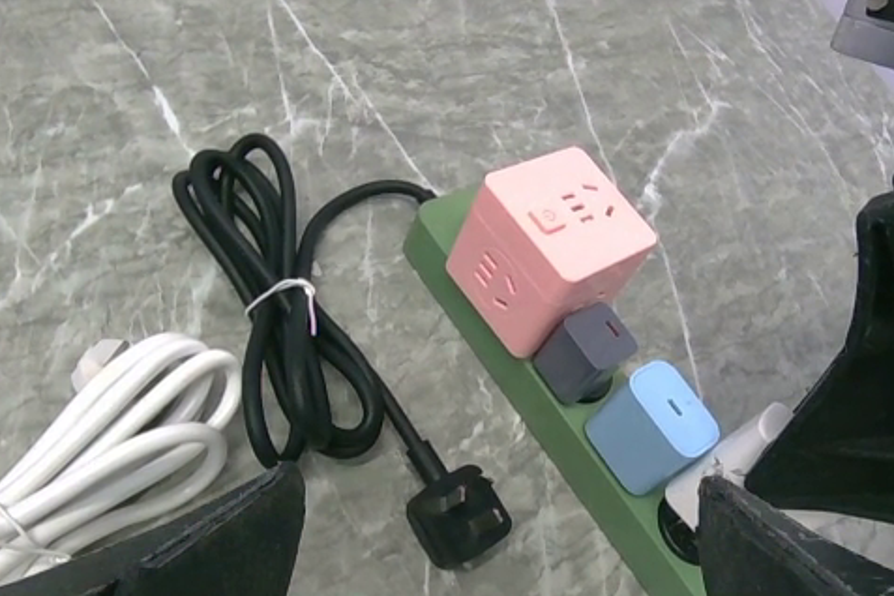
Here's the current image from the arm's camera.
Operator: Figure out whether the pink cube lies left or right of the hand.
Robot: Hmm, right.
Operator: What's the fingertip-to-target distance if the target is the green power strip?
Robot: About 18.7 cm from the green power strip.
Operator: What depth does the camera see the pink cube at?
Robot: The depth is 29.2 cm.
